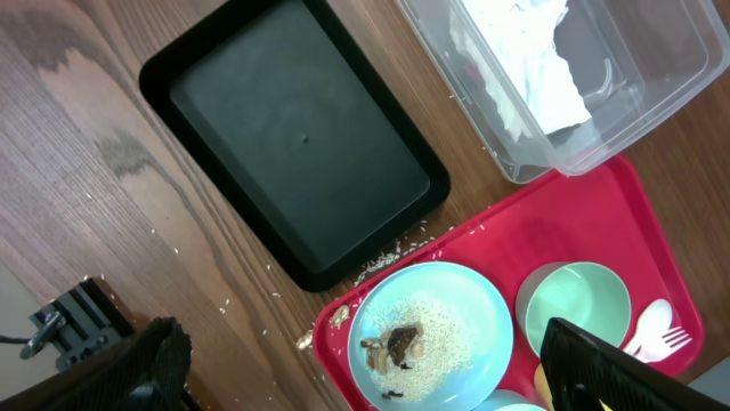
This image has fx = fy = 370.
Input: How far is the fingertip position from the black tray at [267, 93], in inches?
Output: 13.6
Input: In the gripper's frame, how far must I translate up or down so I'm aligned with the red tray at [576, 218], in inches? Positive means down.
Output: 5.2
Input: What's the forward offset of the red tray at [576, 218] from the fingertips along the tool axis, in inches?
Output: 12.3
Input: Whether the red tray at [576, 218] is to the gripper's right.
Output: Yes.
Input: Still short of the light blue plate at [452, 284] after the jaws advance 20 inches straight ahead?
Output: No.
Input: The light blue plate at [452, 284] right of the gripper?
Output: Yes.
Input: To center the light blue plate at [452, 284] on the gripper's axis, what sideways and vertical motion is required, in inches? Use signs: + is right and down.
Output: [3.8, 7.5]
